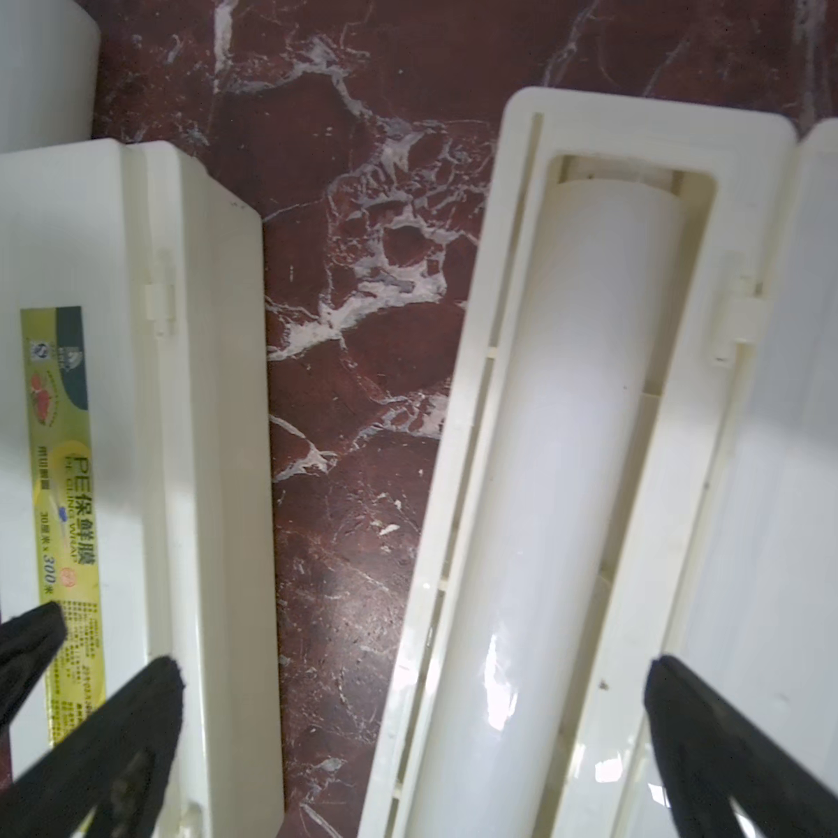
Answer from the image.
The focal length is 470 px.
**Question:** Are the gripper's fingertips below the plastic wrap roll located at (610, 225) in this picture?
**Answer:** Yes.

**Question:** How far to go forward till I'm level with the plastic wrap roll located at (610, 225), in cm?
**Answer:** 11.2 cm from the fingertips.

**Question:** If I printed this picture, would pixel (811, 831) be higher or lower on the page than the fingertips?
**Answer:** Pixel (811, 831) is lower in the picture.

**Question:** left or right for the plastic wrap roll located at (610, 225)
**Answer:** Right, as far as I can tell.

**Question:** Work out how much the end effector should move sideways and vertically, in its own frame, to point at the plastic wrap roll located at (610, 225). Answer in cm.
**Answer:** Move 6.8 cm to the right and 6.9 cm up.

